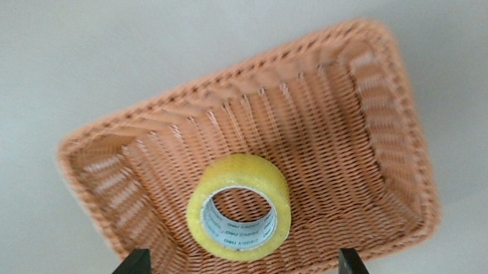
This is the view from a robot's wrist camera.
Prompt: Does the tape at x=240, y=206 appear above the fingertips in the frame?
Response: yes

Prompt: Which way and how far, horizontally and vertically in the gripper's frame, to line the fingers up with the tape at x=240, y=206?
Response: left by 21 millimeters and down by 46 millimeters

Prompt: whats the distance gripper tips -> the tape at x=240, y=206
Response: 230 millimeters

